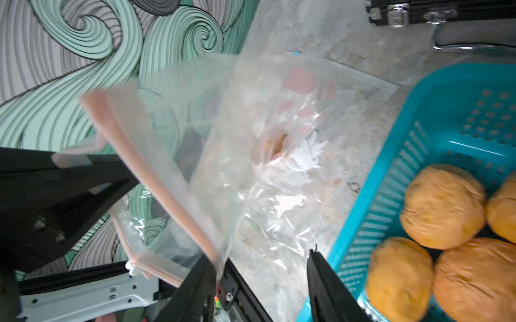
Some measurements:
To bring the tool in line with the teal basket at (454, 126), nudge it right.
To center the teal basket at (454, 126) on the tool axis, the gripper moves 234mm right and 22mm up.
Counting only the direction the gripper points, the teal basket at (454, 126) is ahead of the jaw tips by 155mm.
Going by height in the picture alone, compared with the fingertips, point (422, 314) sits lower.
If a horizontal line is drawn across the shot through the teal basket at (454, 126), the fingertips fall below it.
